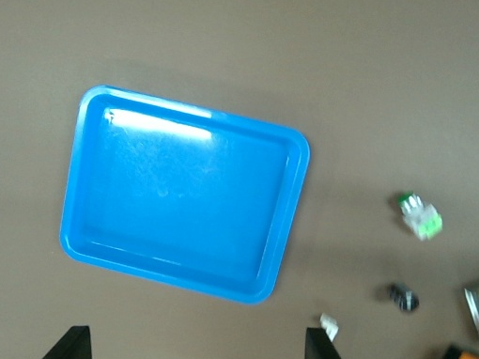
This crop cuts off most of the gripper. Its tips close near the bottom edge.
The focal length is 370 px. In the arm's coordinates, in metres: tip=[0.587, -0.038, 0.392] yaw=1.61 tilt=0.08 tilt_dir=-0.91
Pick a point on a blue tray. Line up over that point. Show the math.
Blue tray: at (183, 192)
Going straight down, the gripper lands at: (231, 216)
Offset right in the image ≈ -0.072 m
Offset up in the image ≈ 0.038 m
Image right, in the arm's axes = (cos(yaw), sin(yaw)) = (cos(1.61), sin(1.61)) = (-0.039, 0.999)
Image up, in the arm's axes = (-sin(yaw), cos(yaw)) = (-0.999, -0.039)
Move = offset right × image right + offset up × image up = -0.072 × (-0.039, 0.999) + 0.038 × (-0.999, -0.039) = (-0.035, -0.073) m
Target = tip + move = (0.587, -0.038) + (-0.035, -0.073) = (0.552, -0.111) m
Distance to move = √((-0.035)² + (-0.073)²) = 0.081 m
Lined up before moving (within 0.02 m)? 0.081 ≥ 0.02, so no
